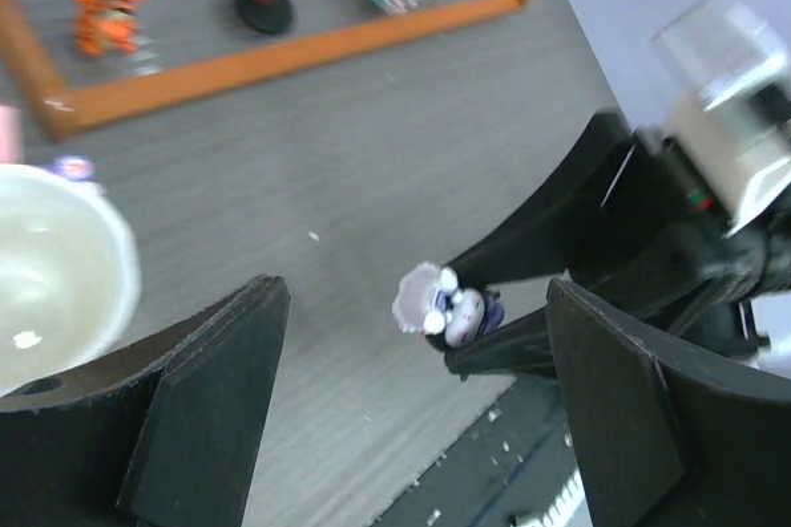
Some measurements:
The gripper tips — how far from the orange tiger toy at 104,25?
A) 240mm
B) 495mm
A
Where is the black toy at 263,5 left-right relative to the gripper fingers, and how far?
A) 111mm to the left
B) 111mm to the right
A
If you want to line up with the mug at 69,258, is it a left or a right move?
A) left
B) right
A
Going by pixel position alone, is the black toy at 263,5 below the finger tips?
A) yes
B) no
B
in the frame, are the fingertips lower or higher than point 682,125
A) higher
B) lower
B
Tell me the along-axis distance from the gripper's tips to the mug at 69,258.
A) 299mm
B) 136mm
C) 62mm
C
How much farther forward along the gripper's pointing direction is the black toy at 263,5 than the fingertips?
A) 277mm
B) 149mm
A
